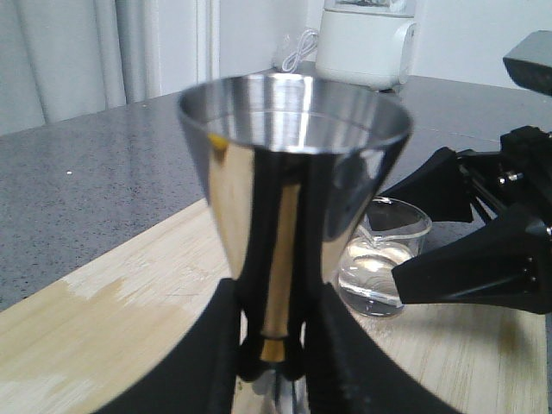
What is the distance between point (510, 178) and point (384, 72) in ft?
2.433

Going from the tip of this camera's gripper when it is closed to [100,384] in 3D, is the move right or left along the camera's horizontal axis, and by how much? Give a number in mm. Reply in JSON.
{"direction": "left", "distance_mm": 85}

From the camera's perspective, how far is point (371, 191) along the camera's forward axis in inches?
3.07

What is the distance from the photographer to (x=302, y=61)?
48.09 inches

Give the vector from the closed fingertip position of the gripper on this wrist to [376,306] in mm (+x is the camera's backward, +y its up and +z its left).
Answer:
(-152, -41, -63)

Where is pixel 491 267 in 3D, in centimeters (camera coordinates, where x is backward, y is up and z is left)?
(-21.2, -3.9, -10.6)

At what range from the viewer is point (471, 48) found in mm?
1172

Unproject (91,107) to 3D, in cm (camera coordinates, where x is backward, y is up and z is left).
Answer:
(-68.1, 13.1, 29.4)

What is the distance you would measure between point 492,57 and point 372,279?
3.647 ft

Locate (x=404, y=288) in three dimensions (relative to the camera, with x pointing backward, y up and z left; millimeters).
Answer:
(-226, -52, -68)

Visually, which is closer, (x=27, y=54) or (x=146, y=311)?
(x=146, y=311)

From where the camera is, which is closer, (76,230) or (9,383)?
(9,383)

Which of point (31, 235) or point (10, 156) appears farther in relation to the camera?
point (10, 156)

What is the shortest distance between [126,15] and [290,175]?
2.457ft

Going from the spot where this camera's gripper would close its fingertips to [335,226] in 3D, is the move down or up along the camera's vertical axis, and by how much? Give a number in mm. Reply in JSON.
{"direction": "up", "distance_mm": 26}

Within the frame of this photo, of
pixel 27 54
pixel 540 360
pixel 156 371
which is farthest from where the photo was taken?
pixel 27 54

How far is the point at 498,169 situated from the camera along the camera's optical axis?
0.272 meters

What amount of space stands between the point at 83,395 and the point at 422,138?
61.3 centimetres

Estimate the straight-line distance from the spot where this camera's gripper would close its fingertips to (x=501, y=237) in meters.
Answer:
0.140

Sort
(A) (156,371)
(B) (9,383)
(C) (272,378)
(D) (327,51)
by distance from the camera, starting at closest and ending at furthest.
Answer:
(A) (156,371) < (C) (272,378) < (B) (9,383) < (D) (327,51)

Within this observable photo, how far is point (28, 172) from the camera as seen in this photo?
461mm

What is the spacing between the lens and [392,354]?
239 millimetres

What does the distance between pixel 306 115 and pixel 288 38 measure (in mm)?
1105

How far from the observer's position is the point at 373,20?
915 millimetres

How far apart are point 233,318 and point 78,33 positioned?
0.660m

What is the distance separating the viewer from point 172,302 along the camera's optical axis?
264mm

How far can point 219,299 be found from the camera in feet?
0.304
